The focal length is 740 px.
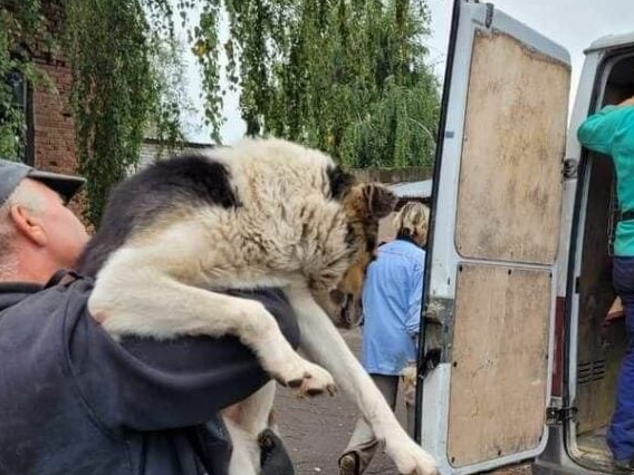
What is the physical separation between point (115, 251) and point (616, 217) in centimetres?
317

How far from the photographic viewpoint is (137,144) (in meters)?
8.85

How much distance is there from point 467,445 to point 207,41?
5.18 meters

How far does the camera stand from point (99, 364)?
126 centimetres

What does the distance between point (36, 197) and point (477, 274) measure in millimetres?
2349

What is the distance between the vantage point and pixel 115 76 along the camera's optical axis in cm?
840

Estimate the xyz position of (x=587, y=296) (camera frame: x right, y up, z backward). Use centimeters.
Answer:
(149, -32, -397)

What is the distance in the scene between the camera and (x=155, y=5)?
8.43 meters

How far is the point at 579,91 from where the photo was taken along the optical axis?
11.9 feet

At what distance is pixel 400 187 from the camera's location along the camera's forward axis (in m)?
11.2

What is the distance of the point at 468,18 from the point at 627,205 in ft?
3.85

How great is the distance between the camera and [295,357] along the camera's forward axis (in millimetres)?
1558

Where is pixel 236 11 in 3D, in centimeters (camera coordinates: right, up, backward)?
(-73, 209, -716)

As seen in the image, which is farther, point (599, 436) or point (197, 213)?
point (599, 436)

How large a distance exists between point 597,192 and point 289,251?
2681 mm

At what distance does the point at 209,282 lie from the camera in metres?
1.81

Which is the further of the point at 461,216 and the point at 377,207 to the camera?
the point at 461,216

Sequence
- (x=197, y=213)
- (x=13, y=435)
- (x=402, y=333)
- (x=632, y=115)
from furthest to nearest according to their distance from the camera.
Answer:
(x=402, y=333) > (x=632, y=115) > (x=197, y=213) > (x=13, y=435)

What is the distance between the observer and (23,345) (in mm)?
1293

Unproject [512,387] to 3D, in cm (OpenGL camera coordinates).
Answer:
(102, -78, -376)

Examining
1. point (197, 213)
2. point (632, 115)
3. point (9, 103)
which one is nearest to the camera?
point (197, 213)

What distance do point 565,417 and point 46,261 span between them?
273 cm

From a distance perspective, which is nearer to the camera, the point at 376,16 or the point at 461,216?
the point at 461,216
